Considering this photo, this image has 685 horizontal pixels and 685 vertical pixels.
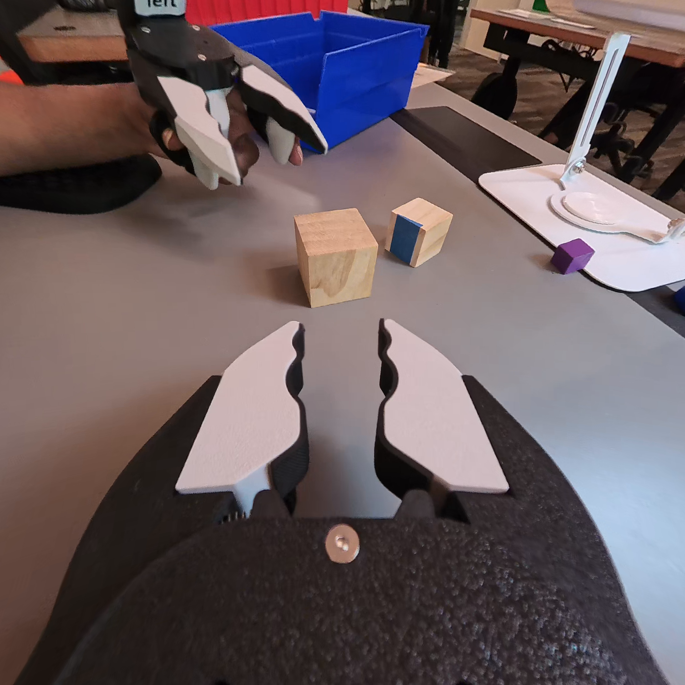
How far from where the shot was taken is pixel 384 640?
4.0 cm

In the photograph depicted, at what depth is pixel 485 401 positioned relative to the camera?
84 mm

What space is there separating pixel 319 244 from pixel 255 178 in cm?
22.6

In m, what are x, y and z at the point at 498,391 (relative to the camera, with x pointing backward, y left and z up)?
(-0.193, -0.105, -0.033)

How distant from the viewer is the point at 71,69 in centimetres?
54.5

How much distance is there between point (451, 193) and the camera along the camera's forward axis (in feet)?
1.146

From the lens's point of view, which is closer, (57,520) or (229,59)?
(57,520)

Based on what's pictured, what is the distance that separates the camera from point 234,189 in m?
0.338

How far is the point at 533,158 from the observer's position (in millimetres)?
419

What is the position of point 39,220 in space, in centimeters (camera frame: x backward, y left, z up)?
(-28.7, 30.3, 12.2)

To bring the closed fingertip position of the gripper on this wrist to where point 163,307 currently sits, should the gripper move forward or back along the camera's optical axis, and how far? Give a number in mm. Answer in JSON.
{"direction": "forward", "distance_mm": 82}

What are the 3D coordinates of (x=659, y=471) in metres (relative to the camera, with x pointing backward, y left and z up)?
(-0.166, -0.184, -0.075)

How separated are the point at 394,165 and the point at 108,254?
13.80 inches

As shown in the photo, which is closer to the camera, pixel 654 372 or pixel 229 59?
pixel 654 372

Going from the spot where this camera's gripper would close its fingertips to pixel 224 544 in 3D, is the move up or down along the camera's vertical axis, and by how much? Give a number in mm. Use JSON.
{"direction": "down", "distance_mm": 43}

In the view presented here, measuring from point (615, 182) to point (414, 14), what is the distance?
344.2 centimetres

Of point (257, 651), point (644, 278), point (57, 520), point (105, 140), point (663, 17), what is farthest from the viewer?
point (105, 140)

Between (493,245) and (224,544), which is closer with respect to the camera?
(224,544)

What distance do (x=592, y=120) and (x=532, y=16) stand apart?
195.4 centimetres

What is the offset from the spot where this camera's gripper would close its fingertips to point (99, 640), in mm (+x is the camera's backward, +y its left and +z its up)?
(105, 33, -49)

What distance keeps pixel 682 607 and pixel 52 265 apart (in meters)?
0.464

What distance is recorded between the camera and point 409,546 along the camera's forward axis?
0.161 feet

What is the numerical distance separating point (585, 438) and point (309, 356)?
0.181 m

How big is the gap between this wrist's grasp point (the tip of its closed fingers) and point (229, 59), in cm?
25.1

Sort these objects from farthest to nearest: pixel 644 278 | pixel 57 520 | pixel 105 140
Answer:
pixel 105 140
pixel 644 278
pixel 57 520

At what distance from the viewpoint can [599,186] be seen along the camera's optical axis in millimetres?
363

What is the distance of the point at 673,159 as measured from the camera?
7.210 ft
